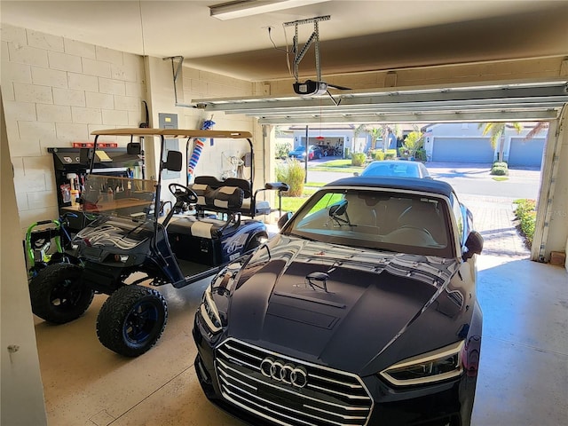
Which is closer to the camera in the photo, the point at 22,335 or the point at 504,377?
the point at 22,335

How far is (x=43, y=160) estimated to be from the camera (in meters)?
4.68

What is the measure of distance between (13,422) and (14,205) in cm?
87

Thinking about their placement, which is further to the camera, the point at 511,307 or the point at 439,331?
the point at 511,307

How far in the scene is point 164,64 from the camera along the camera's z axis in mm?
5957

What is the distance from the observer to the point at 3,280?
4.09 ft

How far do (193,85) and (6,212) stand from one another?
19.8ft

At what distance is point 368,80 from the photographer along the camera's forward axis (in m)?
6.96

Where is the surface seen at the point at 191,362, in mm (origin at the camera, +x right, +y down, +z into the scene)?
(-799, 1288, 3031)

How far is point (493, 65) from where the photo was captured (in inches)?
232

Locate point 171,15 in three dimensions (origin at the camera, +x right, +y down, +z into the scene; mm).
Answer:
(-1220, -2147, 3824)

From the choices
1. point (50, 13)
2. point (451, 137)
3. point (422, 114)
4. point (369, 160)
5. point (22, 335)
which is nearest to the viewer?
point (22, 335)

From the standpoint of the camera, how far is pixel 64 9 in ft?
12.0

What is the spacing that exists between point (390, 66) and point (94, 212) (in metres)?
5.35

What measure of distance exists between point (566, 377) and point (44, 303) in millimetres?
4659

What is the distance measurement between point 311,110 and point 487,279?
3.77 meters

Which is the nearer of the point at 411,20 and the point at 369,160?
the point at 411,20

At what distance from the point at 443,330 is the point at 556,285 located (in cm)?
416

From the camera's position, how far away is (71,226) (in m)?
4.34

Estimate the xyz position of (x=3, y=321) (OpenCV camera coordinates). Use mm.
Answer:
(-1011, 391, 1267)

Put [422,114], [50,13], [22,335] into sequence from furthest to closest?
1. [422,114]
2. [50,13]
3. [22,335]

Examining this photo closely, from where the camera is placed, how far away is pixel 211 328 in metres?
2.14

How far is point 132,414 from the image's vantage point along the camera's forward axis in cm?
244
